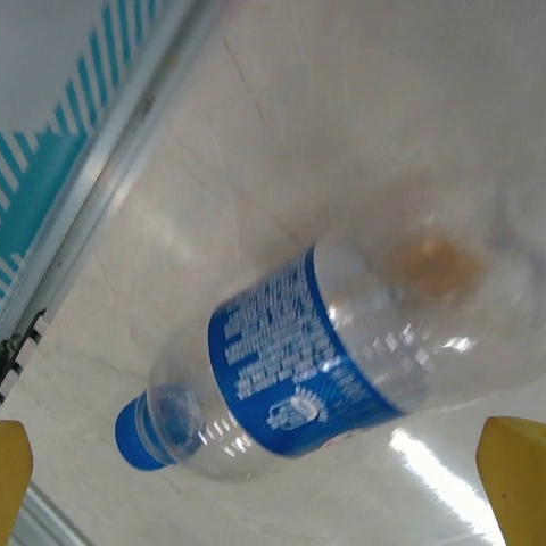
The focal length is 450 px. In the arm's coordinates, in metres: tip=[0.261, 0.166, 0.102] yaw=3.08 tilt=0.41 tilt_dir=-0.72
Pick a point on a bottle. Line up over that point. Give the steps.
Bottle: at (427, 304)
Going straight down, the gripper lands at: (286, 385)
Error right in the picture ≈ 0.036 m
Error up in the picture ≈ 0.010 m
Picture right, in the arm's axes = (cos(yaw), sin(yaw)) = (cos(3.08), sin(3.08)) = (-0.998, 0.062)
Picture up, in the arm's axes = (-sin(yaw), cos(yaw)) = (-0.062, -0.998)
Move = error right · picture right + error up · picture up = 0.036 · (-0.998, 0.062) + 0.010 · (-0.062, -0.998) = (-0.037, -0.008) m
New position = tip + move = (0.261, 0.166) + (-0.037, -0.008) = (0.224, 0.158) m
Distance to move = √((-0.037)² + (-0.008)²) = 0.038 m
Lined up already (within 0.02 m)? 0.038 ≥ 0.02, so no
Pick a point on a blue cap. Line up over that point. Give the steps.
Blue cap: at (131, 444)
Going straight down, the gripper lands at: (286, 385)
Error right in the picture ≈ -0.064 m
Error up in the picture ≈ -0.043 m
Picture right, in the arm's axes = (cos(yaw), sin(yaw)) = (cos(3.08), sin(3.08)) = (-0.998, 0.062)
Picture up, in the arm's axes = (-sin(yaw), cos(yaw)) = (-0.062, -0.998)
Move = error right · picture right + error up · picture up = -0.064 · (-0.998, 0.062) + (-0.043) · (-0.062, -0.998) = (0.067, 0.039) m
New position = tip + move = (0.261, 0.166) + (0.067, 0.039) = (0.328, 0.205) m
Distance to move = √(0.067² + 0.039²) = 0.078 m
Lined up already (within 0.02 m)? 0.078 ≥ 0.02, so no
